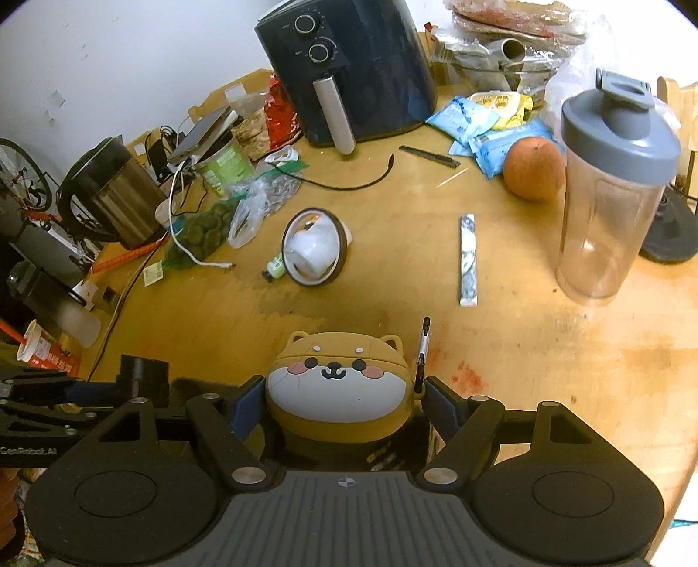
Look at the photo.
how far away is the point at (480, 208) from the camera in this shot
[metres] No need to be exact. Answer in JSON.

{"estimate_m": 0.36}

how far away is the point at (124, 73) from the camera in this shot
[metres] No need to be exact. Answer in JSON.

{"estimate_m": 0.79}

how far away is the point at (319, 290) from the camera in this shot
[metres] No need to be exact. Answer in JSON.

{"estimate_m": 0.37}

